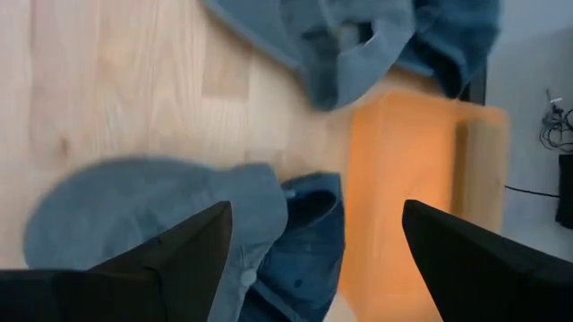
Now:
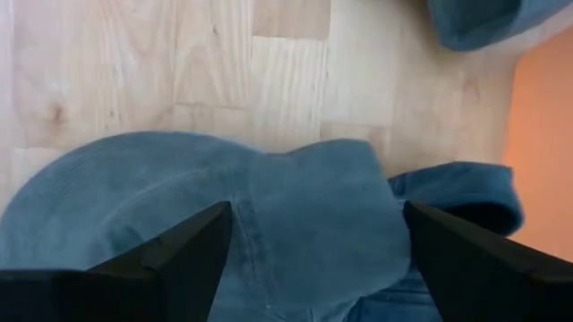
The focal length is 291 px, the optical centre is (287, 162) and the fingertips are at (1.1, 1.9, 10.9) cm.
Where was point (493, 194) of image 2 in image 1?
[327, 184]
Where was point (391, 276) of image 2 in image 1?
[280, 232]
